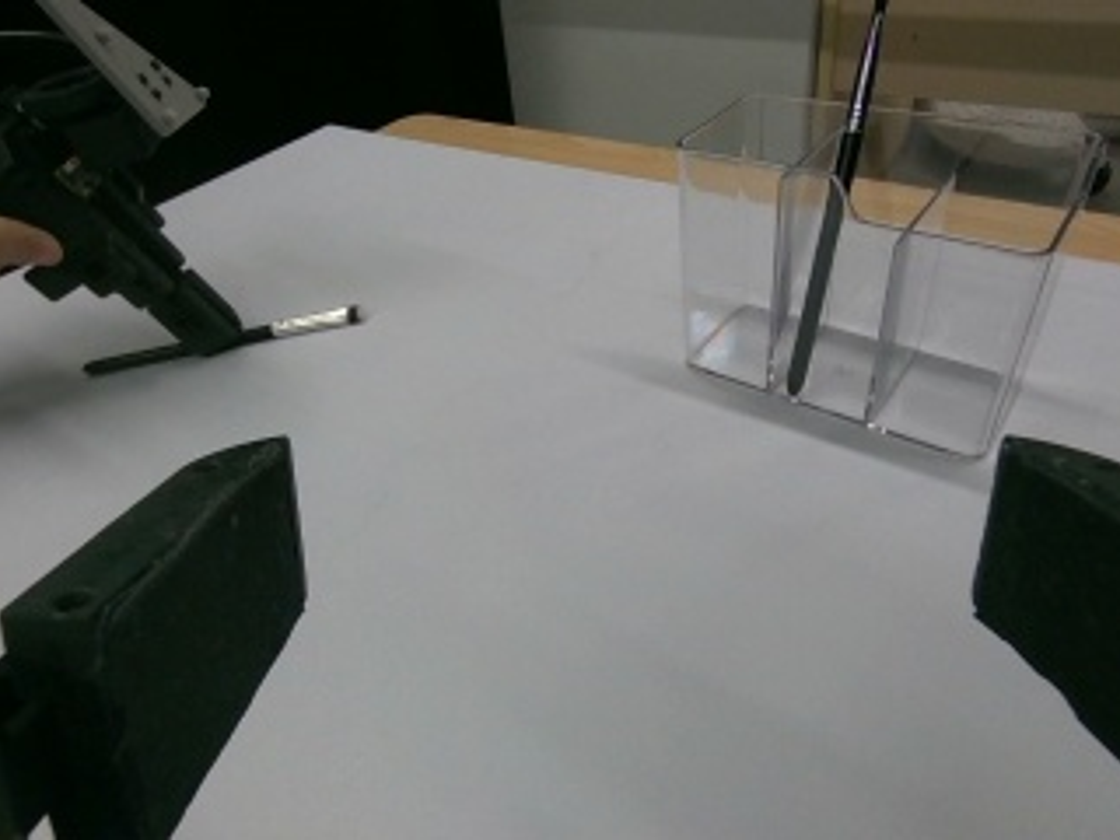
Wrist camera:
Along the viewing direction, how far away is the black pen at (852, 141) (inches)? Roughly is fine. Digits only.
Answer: 11
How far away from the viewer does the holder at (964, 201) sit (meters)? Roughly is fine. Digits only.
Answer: 0.28
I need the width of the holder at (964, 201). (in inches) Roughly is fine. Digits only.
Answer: 5
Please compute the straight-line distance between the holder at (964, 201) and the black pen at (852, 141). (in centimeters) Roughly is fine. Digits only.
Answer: 5
